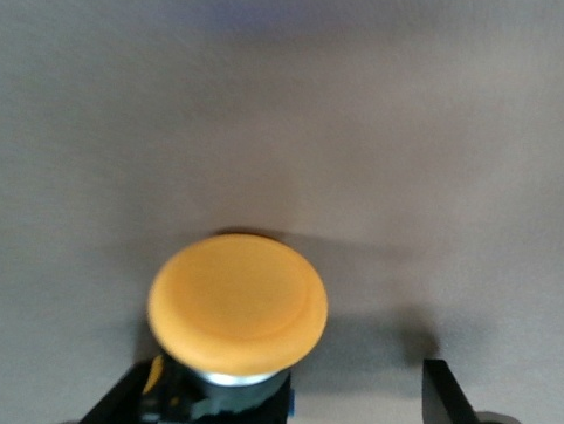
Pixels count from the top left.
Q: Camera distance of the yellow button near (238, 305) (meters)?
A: 0.100 meters
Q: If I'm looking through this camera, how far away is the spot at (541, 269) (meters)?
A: 0.121 meters
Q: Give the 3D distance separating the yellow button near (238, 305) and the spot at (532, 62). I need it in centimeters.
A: 8.1 centimeters
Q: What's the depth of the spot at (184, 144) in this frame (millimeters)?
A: 104 millimeters
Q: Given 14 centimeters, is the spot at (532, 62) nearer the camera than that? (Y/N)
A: Y
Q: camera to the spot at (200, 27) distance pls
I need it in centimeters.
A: 9.0 centimeters
